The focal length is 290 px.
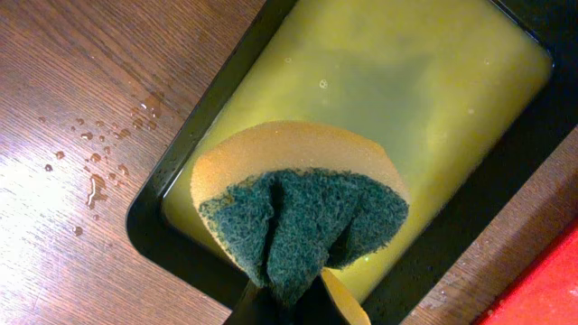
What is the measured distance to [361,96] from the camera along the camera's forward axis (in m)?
0.20

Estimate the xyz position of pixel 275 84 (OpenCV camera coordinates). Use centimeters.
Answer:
(-1.1, -5.4, 20.2)

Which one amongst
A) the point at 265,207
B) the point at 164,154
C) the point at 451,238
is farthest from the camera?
the point at 451,238

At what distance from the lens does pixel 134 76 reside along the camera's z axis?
201 mm

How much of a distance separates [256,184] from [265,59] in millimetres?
155

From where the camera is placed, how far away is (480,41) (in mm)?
200

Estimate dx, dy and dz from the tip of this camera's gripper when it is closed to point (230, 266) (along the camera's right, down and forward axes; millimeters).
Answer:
(-44, 45, 126)

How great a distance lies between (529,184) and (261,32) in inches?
8.94

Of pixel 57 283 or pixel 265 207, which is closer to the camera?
pixel 265 207

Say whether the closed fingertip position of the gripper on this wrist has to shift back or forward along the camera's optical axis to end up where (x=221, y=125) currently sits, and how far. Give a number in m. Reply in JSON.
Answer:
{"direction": "forward", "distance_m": 0.110}

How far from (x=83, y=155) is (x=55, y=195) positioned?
3.9 cm

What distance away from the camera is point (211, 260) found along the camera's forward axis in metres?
0.21

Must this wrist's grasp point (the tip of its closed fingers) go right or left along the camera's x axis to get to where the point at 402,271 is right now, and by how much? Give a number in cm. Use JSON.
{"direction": "right", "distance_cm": 8.4}

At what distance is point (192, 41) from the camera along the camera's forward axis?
198 mm

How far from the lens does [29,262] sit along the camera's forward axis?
0.738ft

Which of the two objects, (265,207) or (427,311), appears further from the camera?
(427,311)

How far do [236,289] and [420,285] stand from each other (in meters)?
0.13

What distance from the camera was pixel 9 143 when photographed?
0.21m

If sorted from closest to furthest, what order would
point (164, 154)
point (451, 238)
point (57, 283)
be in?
point (164, 154)
point (451, 238)
point (57, 283)

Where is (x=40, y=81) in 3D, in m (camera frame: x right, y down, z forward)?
(-0.174, -0.057, 0.201)

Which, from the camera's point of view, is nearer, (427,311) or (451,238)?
(451,238)

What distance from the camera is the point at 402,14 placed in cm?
19.6

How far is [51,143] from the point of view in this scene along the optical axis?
0.683ft

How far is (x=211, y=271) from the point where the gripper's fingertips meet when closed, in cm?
13.1

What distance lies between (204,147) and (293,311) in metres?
0.16

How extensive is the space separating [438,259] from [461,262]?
5.4cm

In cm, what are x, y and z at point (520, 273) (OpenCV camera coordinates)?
(18.7, 9.0, 23.5)
